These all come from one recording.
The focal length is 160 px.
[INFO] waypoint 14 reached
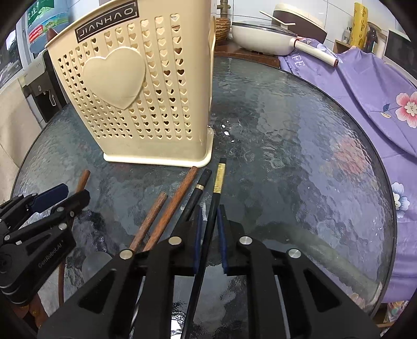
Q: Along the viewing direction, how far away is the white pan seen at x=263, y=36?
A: 40.8 centimeters.
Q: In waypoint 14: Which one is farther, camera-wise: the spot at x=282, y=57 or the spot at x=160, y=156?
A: The spot at x=282, y=57.
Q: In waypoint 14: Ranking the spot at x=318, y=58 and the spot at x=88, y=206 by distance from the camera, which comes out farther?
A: The spot at x=318, y=58.
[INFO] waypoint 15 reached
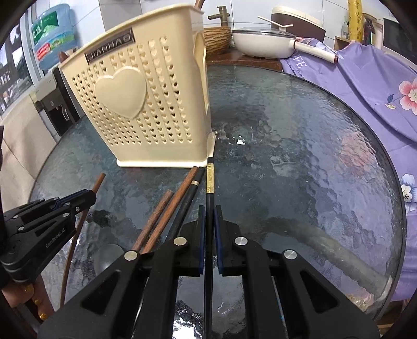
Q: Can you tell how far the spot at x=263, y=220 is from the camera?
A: 13.1 centimeters.
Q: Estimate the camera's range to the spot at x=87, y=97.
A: 11.4 centimeters.
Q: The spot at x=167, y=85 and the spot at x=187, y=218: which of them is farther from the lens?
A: The spot at x=187, y=218.
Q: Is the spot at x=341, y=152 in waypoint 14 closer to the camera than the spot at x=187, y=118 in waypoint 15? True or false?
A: False.
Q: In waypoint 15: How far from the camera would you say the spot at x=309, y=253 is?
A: 10.3 centimeters.
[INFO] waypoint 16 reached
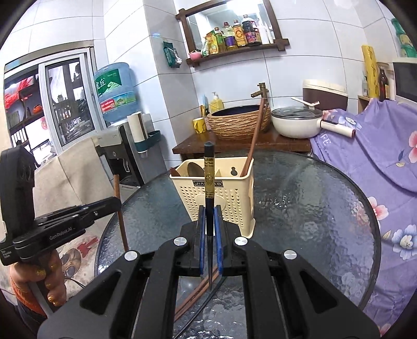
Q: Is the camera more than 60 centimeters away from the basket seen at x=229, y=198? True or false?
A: False.
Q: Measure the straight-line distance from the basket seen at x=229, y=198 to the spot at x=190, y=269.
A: 20.3 centimeters.
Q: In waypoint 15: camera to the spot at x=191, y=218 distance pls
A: 14.1 centimeters.
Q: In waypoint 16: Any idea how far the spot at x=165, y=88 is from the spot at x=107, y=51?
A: 73.4 centimeters.
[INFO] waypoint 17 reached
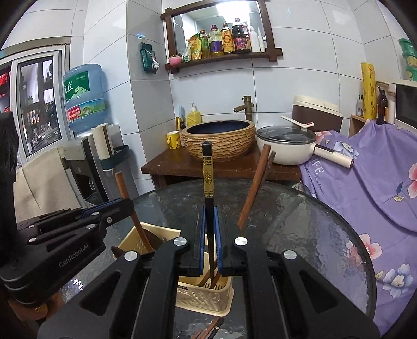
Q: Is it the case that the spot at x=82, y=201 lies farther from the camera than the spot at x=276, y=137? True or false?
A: True.
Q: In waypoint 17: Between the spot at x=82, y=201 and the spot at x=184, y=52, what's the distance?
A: 124.0 centimeters.
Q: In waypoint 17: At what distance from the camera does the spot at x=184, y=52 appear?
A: 83.1 centimeters.
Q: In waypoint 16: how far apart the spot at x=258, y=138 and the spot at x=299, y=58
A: 69.1 centimeters.
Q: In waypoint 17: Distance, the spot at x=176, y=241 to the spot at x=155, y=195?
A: 52.5 centimeters.
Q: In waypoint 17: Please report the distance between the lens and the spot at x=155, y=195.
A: 56.5 centimeters.
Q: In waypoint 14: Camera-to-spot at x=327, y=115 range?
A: 23.5 centimeters.
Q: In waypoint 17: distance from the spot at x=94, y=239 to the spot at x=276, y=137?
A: 66.6 centimeters.
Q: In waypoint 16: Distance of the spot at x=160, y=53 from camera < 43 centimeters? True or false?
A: False.
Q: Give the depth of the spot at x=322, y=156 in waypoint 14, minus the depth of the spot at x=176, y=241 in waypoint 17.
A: 9.5 centimeters.
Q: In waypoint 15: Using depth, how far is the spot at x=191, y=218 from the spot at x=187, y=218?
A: 0.4 centimeters.
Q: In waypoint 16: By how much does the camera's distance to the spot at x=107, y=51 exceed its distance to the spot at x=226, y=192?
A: 61.3 centimeters.
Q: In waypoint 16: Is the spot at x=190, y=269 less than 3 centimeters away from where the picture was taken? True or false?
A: False.
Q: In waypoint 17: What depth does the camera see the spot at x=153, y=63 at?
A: 75.4 centimeters.
